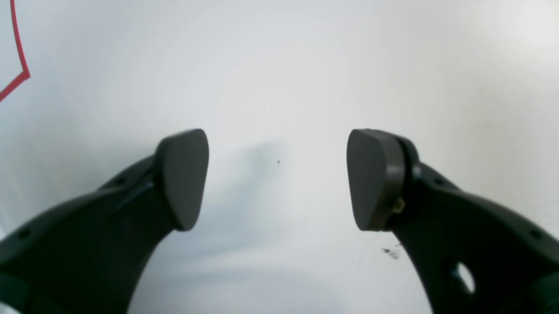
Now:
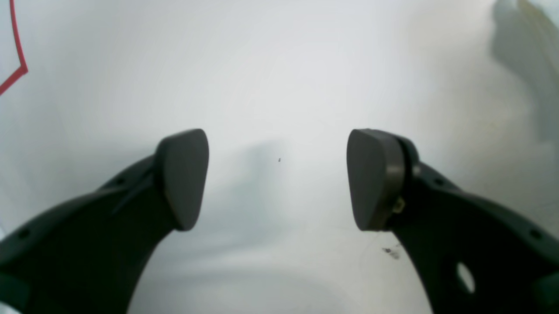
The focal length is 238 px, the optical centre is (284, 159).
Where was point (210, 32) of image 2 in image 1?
[210, 34]
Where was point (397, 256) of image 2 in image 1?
[397, 256]
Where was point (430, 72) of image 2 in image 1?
[429, 73]
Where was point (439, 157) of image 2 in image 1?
[437, 157]
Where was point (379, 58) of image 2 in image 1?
[378, 59]
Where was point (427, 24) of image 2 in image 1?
[425, 25]
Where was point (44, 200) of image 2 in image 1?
[46, 200]
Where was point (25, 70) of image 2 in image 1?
[27, 76]
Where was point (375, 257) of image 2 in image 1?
[375, 257]
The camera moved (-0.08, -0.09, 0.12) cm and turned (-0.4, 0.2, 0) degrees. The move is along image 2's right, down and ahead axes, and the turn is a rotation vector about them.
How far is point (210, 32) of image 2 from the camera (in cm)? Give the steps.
Match in image 1: (210, 34)
Lens distortion: small
With the camera's turn undone = (210, 34) rotated by (0.4, -0.2, 0) degrees = (209, 32)
Shift in x = 209 − 210 = -1 px, too small to triangulate
Depth by eye ≈ 18.9 cm
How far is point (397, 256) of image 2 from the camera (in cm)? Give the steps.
Match in image 1: (397, 256)
Lens distortion: small
With the camera's turn undone = (397, 256) rotated by (0.4, -0.2, 0) degrees = (396, 254)
Shift in y = 254 − 256 = -2 px, too small to triangulate
Depth by eye ≈ 19.9 cm
